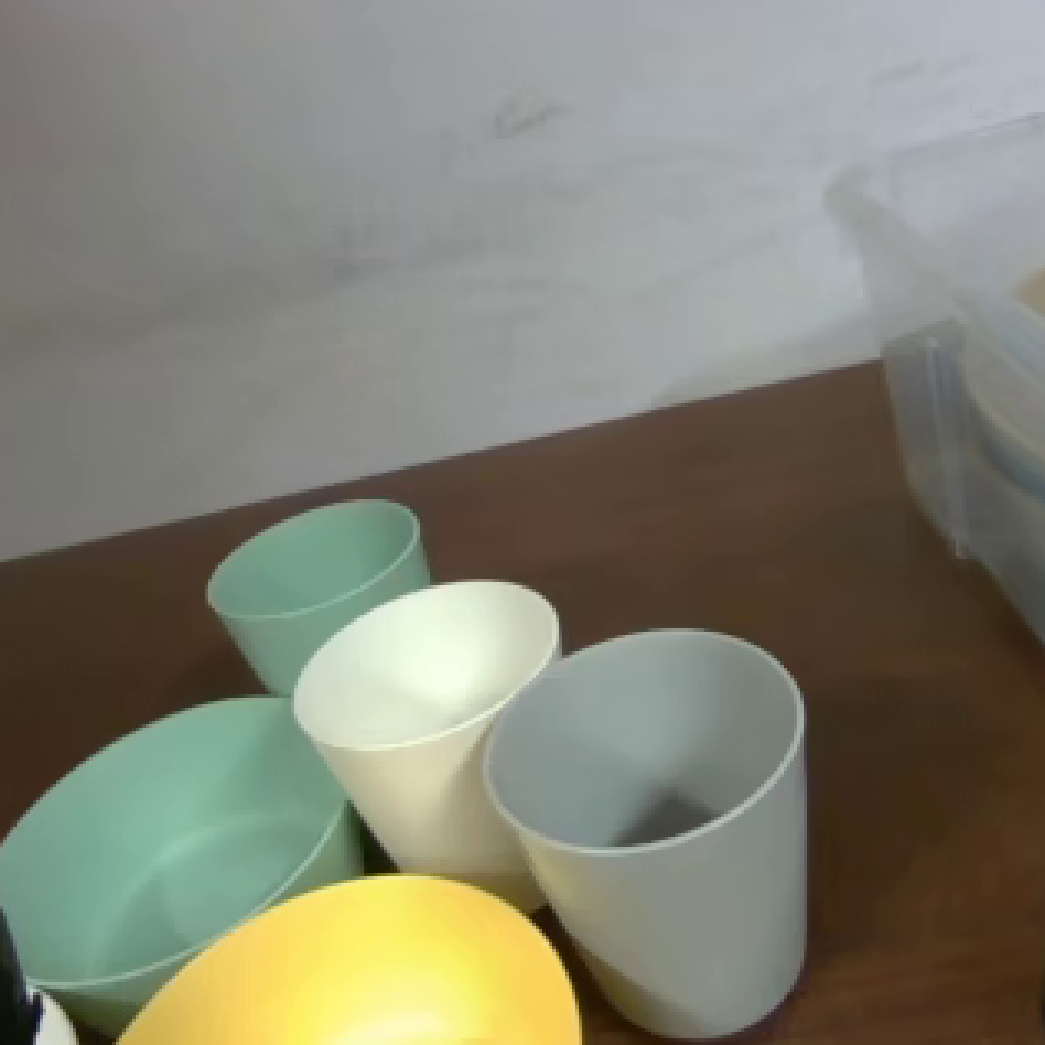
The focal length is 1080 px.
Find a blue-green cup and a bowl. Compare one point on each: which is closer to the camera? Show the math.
Blue-green cup: pixel (335, 560), depth: about 41.0 cm
Bowl: pixel (358, 1043), depth: about 29.0 cm
Comparison: 29.0 < 41.0
Closer to the camera: bowl
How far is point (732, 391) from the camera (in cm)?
61.3
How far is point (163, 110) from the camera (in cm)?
55.1
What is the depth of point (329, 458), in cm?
64.5
